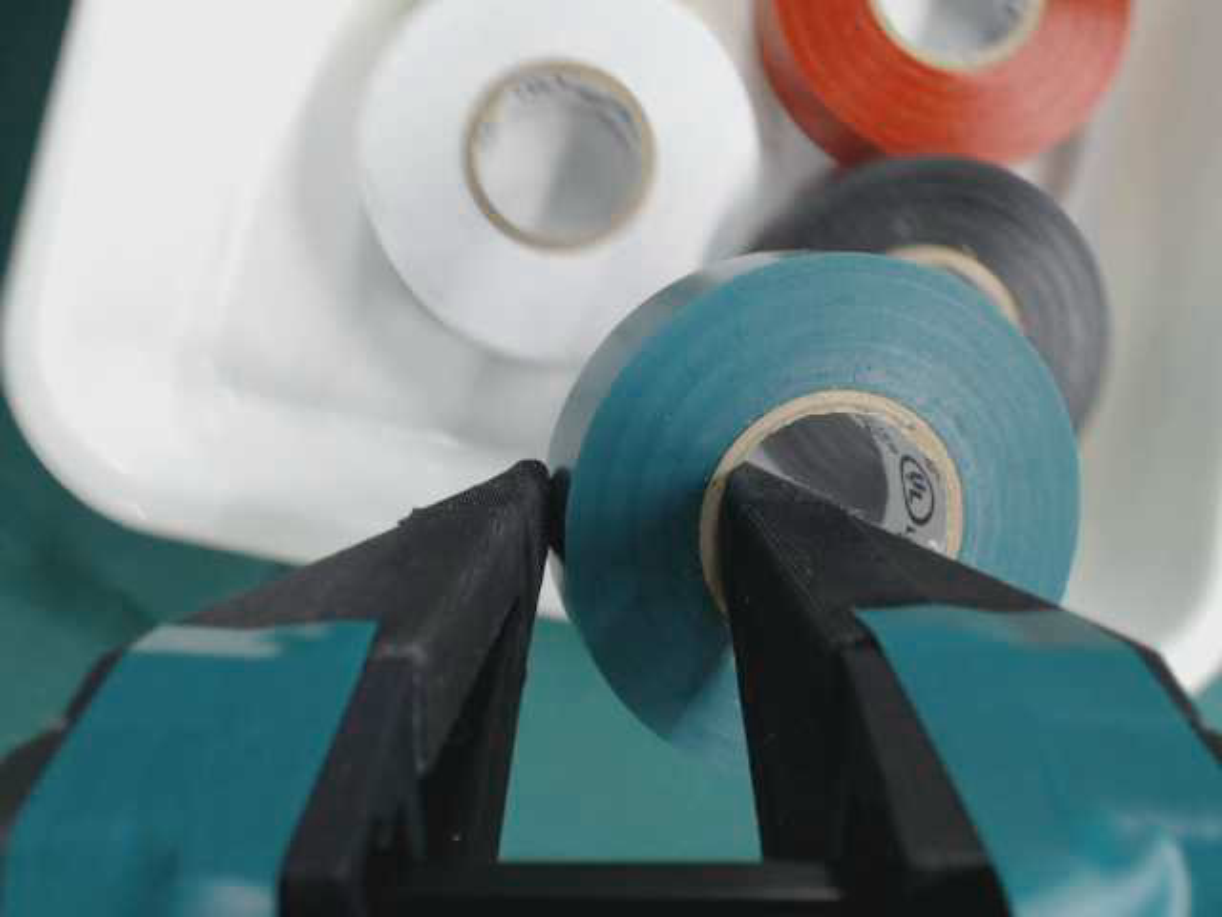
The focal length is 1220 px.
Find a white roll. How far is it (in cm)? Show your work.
Position in the image: (562, 148)
Edge pixels: (361, 181), (757, 181)
Span in the image = 757 - 361 = 396 px
Actual span ≈ 7.5 cm
Distance from the camera = focal length × actual span / span in the image = 1220 × 7.5 / 396 = 23.1 cm
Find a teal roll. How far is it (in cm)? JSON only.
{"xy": [760, 333], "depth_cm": 13.5}
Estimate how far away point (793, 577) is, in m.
0.098
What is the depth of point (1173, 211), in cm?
24.2
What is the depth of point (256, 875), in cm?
6.7
